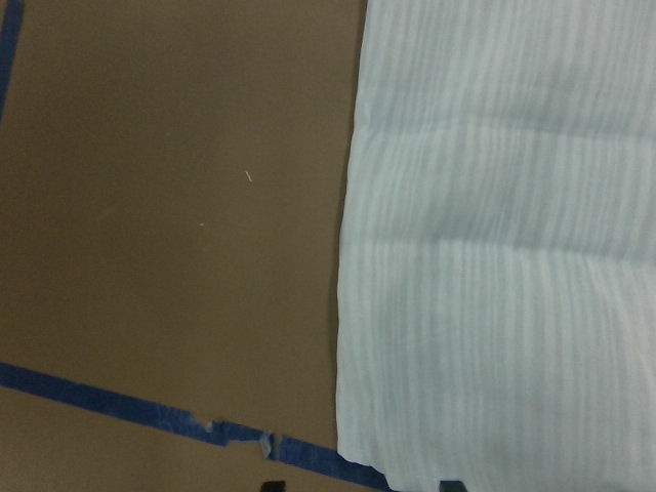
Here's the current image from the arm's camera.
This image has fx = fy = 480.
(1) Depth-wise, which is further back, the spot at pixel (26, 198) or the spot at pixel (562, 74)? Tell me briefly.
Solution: Looks like the spot at pixel (26, 198).
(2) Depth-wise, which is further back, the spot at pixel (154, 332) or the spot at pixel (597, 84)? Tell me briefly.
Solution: Looks like the spot at pixel (154, 332).
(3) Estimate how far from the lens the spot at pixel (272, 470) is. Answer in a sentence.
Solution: I'd estimate 181 mm.
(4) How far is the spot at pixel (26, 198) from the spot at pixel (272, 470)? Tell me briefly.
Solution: Estimated: 155 mm.
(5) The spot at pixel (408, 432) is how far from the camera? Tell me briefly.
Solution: Somewhere near 168 mm.
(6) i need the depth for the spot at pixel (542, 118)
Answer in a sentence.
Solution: It's roughly 169 mm from the lens.
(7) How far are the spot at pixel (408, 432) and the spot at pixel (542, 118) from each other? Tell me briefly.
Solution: ~121 mm
